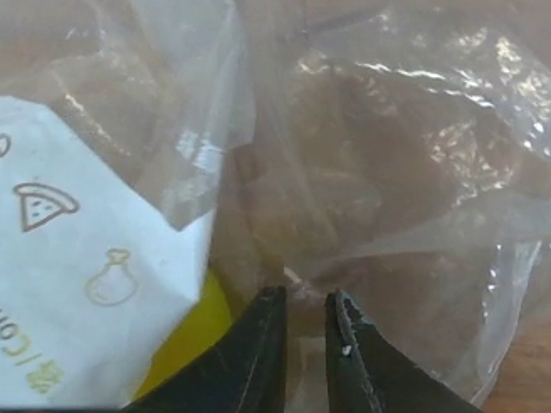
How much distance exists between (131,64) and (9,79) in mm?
33

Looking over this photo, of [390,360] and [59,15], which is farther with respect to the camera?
[59,15]

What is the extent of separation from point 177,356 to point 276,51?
0.071 metres

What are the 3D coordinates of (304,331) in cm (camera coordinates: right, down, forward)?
(0.8, 3.2, 17.0)

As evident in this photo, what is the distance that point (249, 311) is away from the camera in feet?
0.413

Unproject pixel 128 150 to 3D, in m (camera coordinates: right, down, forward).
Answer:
(-0.036, -0.014, 0.167)

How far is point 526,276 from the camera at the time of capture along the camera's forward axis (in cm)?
15.5

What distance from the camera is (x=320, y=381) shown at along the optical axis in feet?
0.555

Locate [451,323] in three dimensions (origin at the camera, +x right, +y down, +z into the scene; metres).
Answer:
(0.044, 0.029, 0.162)

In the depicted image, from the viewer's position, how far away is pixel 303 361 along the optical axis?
0.555ft

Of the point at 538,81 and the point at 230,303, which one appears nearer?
the point at 538,81

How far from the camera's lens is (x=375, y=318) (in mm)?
166

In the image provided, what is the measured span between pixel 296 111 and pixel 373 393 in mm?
86

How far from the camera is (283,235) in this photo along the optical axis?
0.538 feet

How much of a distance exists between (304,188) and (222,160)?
0.021 metres

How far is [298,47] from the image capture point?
0.497 ft

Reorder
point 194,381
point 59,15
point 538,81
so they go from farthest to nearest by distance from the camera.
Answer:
point 59,15, point 538,81, point 194,381

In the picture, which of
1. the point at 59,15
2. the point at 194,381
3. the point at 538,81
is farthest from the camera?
the point at 59,15

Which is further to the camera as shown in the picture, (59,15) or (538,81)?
(59,15)

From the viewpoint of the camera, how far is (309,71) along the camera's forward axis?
153 millimetres

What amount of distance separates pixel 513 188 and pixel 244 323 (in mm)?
73

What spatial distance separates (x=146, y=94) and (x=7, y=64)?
3.7 centimetres

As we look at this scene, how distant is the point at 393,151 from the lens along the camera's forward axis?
0.155 metres
